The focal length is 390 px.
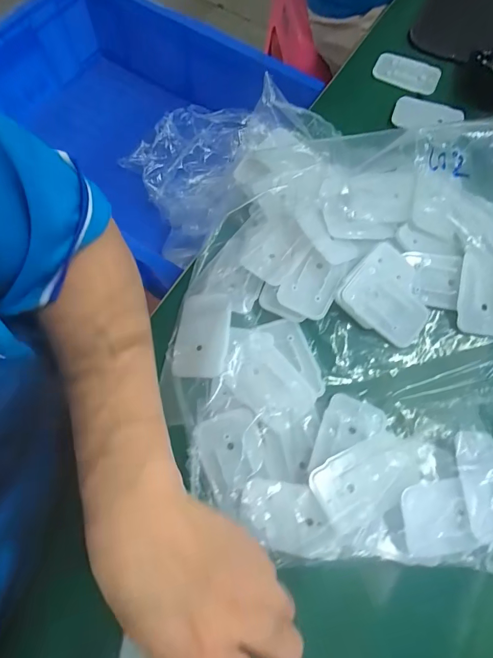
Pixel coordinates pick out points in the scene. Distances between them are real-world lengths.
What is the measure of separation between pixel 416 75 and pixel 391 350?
0.32 metres

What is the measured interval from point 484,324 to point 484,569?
0.18m

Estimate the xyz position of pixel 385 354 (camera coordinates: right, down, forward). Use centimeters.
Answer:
(11.1, 2.1, 31.6)

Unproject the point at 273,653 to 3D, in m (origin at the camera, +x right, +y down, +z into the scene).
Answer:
(0.014, 0.163, 0.198)

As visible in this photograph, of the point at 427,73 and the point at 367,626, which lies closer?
the point at 367,626

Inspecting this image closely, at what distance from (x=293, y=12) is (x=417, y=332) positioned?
0.91m

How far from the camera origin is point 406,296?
12.81 inches

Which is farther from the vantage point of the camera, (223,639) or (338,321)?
(338,321)

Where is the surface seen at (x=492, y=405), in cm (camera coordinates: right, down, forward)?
(18.6, 5.8, 29.8)

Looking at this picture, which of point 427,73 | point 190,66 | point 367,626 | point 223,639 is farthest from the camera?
point 190,66

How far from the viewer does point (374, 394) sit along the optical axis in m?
0.30

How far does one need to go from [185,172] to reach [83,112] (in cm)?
36.0

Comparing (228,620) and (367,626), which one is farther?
(367,626)

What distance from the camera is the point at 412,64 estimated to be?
432mm

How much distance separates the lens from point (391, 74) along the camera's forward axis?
1.414 ft

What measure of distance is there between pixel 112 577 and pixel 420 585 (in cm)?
19.6

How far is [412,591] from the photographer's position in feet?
0.85

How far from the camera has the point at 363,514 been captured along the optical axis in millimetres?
258

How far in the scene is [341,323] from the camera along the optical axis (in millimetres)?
320

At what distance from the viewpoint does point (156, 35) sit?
2.205 ft

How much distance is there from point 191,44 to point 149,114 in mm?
182

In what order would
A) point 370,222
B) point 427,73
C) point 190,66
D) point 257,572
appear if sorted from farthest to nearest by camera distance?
point 190,66 → point 427,73 → point 370,222 → point 257,572

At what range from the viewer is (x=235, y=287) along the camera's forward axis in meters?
0.33
